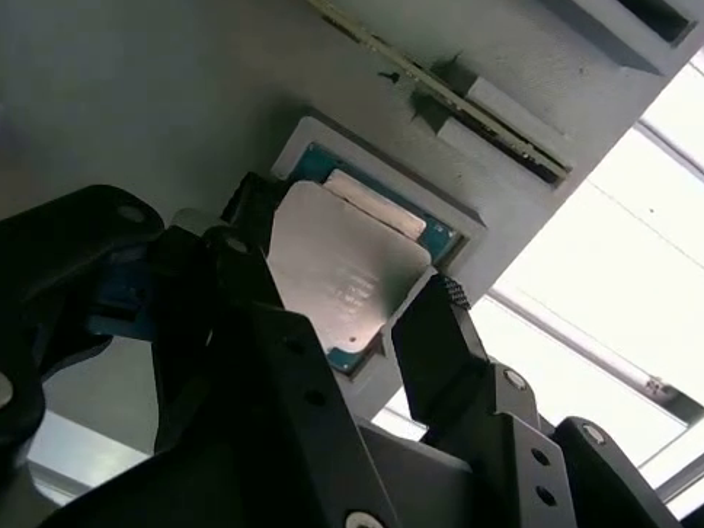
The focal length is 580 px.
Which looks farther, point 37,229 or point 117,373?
point 117,373

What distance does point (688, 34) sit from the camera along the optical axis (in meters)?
0.124

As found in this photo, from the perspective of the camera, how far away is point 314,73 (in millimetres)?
145

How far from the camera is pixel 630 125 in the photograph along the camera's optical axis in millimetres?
156

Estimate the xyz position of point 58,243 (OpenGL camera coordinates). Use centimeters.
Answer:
(-4.7, 0.3, -8.9)

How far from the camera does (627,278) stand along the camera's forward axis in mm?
184

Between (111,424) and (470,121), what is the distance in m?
0.152

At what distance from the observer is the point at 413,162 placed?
15.6 centimetres

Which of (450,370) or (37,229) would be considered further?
(450,370)

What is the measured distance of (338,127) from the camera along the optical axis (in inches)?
5.90

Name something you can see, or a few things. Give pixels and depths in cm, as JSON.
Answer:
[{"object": "cpu", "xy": [346, 266], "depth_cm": 14.8}]

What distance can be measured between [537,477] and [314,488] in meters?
0.043

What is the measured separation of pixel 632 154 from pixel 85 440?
202 mm

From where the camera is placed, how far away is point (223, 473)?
0.073m

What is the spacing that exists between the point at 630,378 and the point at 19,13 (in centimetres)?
21.4

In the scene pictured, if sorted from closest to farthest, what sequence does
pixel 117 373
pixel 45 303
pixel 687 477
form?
pixel 45 303 < pixel 117 373 < pixel 687 477

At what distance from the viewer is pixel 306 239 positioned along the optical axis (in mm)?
144

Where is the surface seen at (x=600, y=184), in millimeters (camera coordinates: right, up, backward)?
(70, 23, -170)
